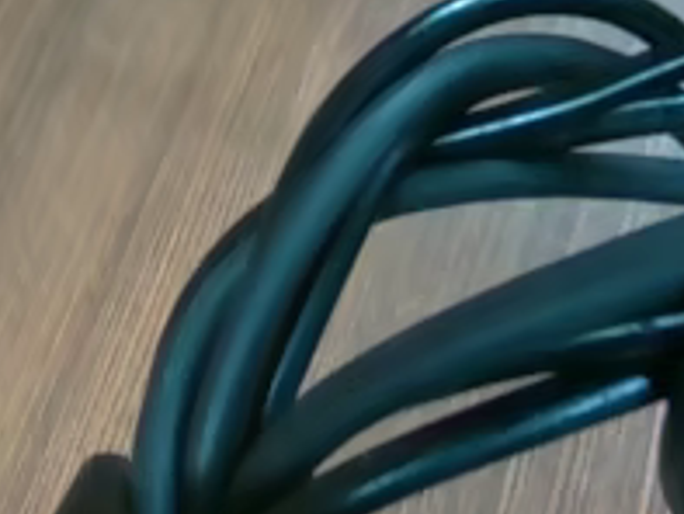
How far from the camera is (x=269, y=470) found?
0.299 feet

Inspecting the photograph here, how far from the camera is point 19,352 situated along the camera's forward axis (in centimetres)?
36.6

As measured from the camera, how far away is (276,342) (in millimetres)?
93

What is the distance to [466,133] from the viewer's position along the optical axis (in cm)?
9.9

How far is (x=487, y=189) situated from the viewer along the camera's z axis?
0.333 feet

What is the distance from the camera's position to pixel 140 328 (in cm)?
36.5

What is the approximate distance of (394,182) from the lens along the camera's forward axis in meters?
0.098

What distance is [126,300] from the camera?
0.369 meters

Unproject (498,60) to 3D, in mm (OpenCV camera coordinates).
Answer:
(13, -17, 97)

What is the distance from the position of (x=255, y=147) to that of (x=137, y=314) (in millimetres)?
69

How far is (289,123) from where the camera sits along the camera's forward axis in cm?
38.6

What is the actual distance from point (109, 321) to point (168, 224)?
0.038 m

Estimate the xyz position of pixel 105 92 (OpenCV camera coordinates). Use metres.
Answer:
(-0.086, -0.060, 0.399)

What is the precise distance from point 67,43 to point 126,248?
88 millimetres

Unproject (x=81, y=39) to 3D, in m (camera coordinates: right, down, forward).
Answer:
(-0.098, -0.081, 0.408)
